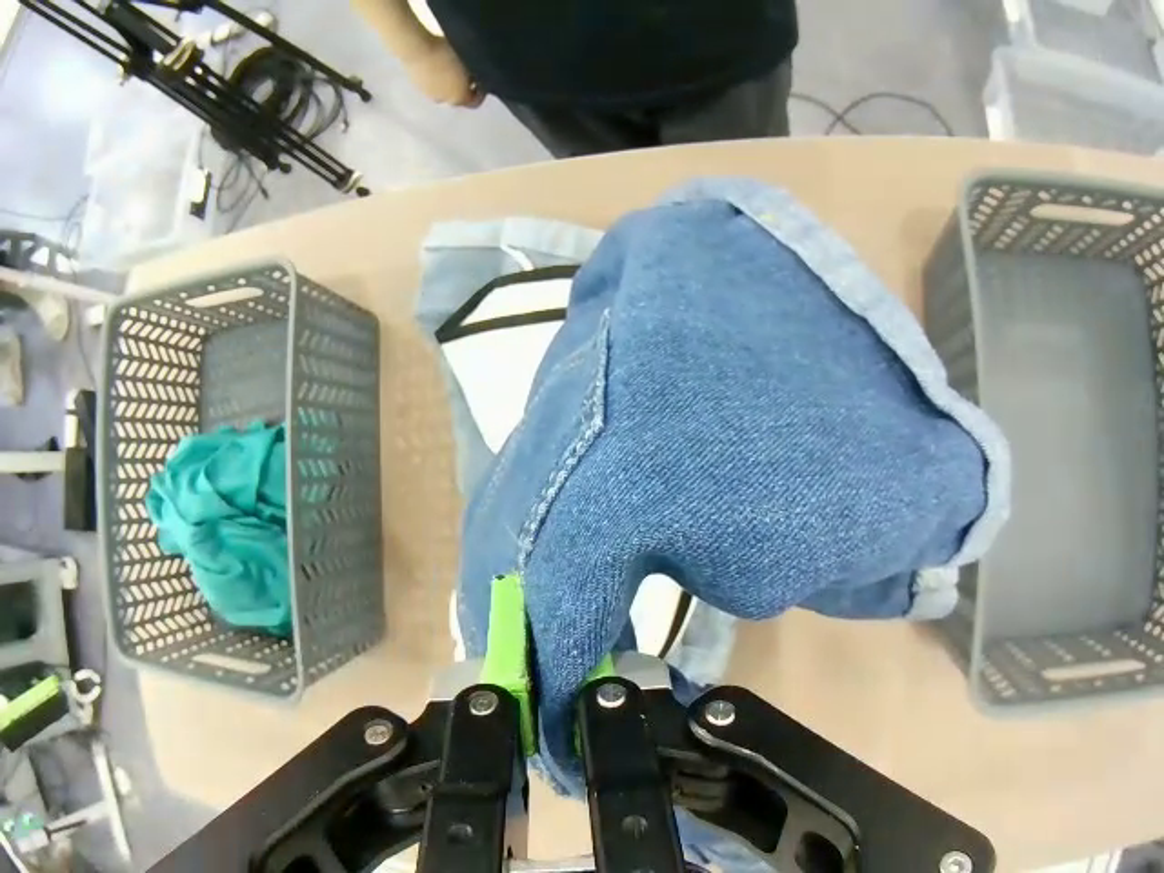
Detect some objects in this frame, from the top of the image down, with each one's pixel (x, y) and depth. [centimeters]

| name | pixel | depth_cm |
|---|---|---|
| black tripod | [142, 48] | 89.7 |
| coiled black cable | [282, 86] | 157.5 |
| clear plastic bin | [1030, 95] | 102.0 |
| clear plastic bin | [139, 204] | 166.0 |
| gray plastic basket | [1044, 306] | 39.3 |
| gray plastic basket | [270, 342] | 54.2 |
| teal cloth | [219, 502] | 43.1 |

